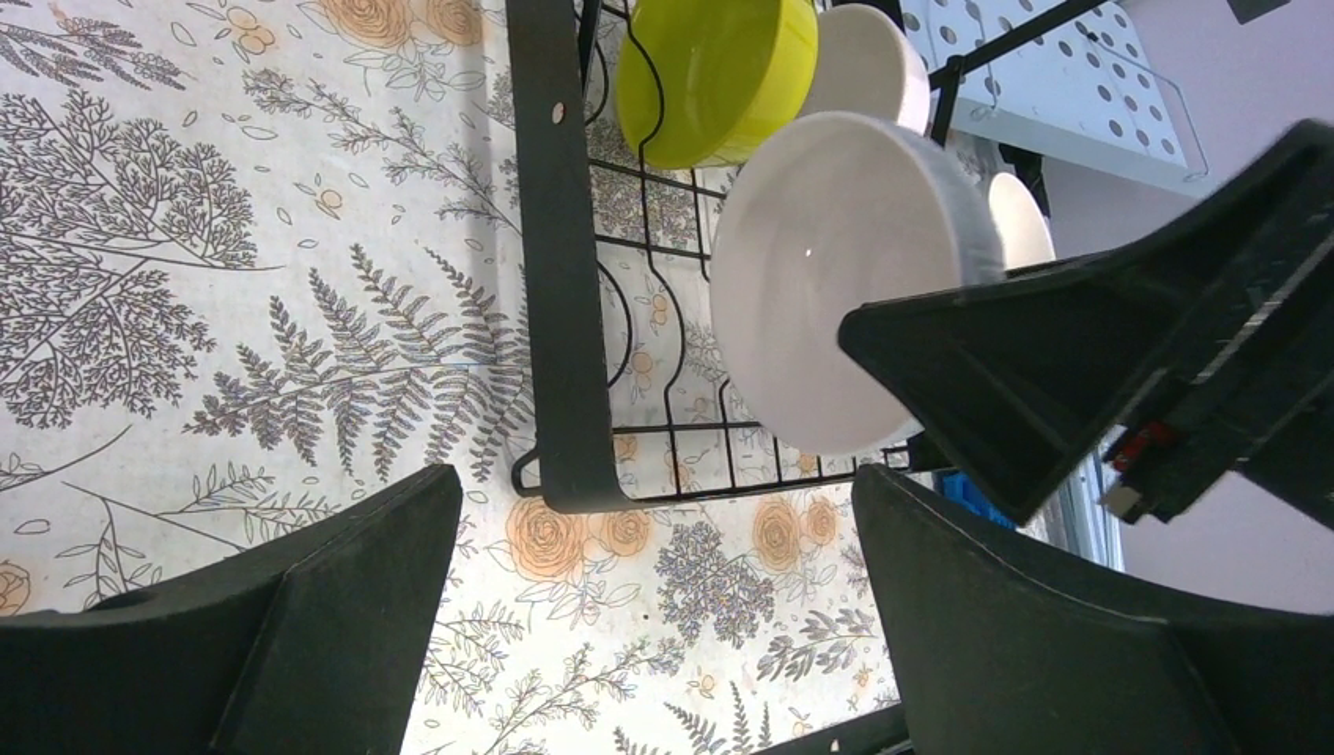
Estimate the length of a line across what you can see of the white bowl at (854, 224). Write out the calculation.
Real size ≈ 12.0 cm
Edges: (758, 420), (922, 137)
Size in pixels = √((922 - 758)² + (420 - 137)²) = 327 px
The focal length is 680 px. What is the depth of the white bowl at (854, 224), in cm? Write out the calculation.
Distance = focal length × real size / size in pixels = 680 × 12.0 / 327 = 25.0 cm
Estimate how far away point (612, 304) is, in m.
0.34
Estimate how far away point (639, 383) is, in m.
0.34
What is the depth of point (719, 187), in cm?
40.7
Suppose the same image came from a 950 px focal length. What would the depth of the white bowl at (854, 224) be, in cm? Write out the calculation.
Distance = focal length × real size / size in pixels = 950 × 12.0 / 327 = 34.9 cm
